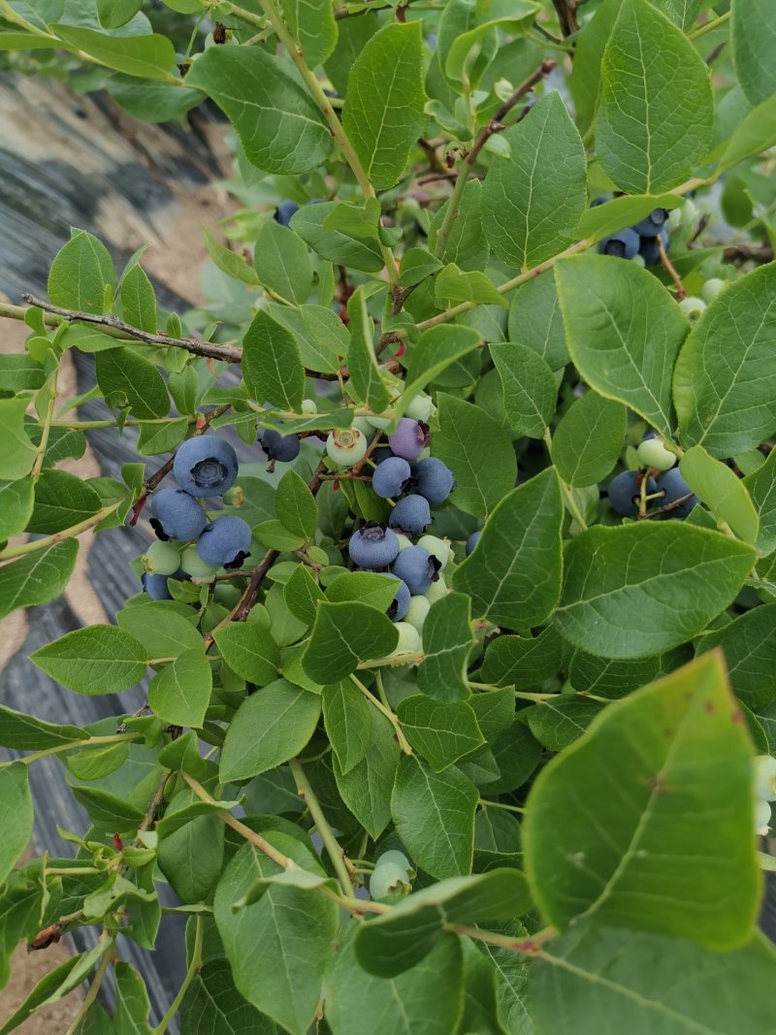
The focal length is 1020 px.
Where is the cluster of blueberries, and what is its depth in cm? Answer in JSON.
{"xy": [653, 488], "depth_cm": 31.6}
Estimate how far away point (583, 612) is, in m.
0.23
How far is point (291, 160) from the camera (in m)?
0.25
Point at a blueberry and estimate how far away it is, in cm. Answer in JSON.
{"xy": [205, 466], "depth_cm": 26.8}
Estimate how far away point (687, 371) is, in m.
0.24
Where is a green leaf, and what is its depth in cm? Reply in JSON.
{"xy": [653, 817], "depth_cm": 15.6}
